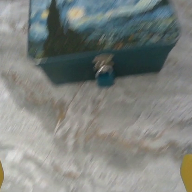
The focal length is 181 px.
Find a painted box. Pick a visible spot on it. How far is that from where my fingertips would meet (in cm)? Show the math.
Where the fingertips would meet: at (92, 164), depth ≈ 9.4 cm
Painted box: at (98, 27), depth ≈ 20.6 cm
Forward = object depth − fingertip depth = 20.6 − 9.4 = 11.2 cm
Right of the fingertips ≈ 0.9 cm
Down from the fingertips ≈ -11.4 cm
Total distance = √(forward² + right² + down²) = √(11.2² + 0.9² + (-11.4)²) = 16.0 cm
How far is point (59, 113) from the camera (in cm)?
25.6
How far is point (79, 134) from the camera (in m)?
0.242
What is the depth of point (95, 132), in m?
0.241
